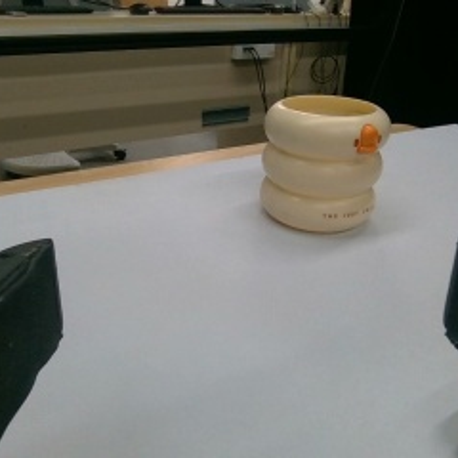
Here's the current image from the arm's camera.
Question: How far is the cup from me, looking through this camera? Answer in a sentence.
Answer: Looking through the camera, the cup is about 32.1 centimeters away.

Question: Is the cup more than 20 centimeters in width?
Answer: No.

